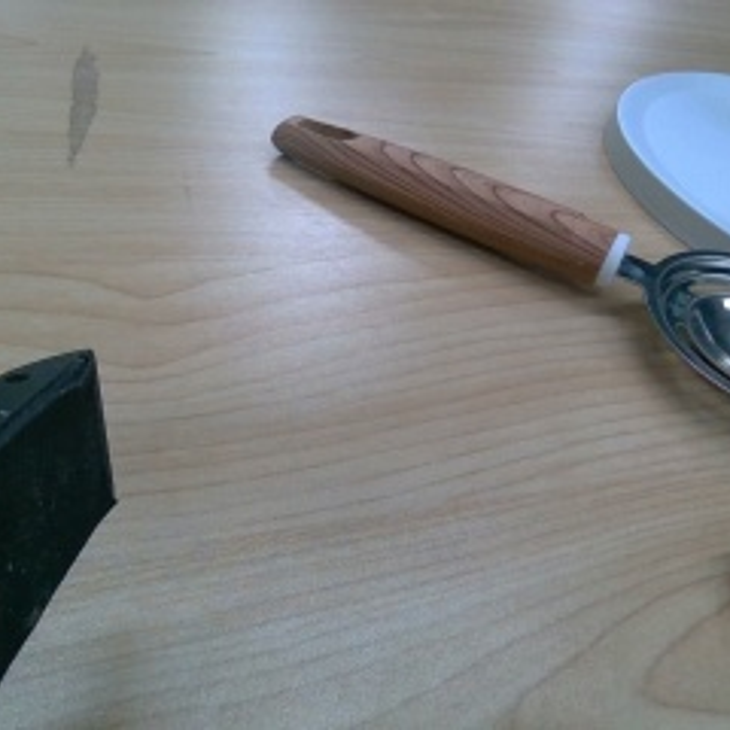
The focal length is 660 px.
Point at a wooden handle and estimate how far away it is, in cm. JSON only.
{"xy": [512, 220], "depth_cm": 20.0}
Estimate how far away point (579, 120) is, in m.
0.301
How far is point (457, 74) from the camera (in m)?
0.314
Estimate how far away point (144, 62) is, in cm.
26.6
